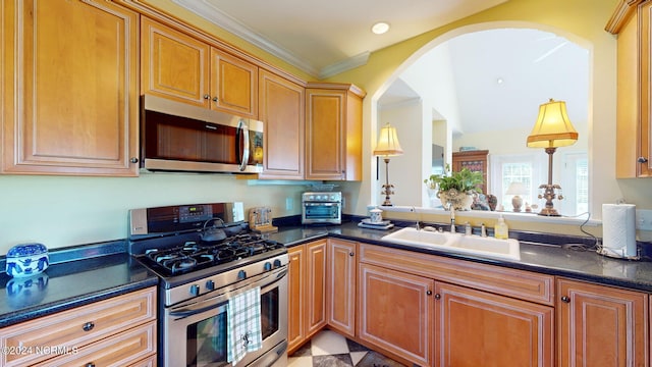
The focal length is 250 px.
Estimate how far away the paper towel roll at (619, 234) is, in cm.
136.2
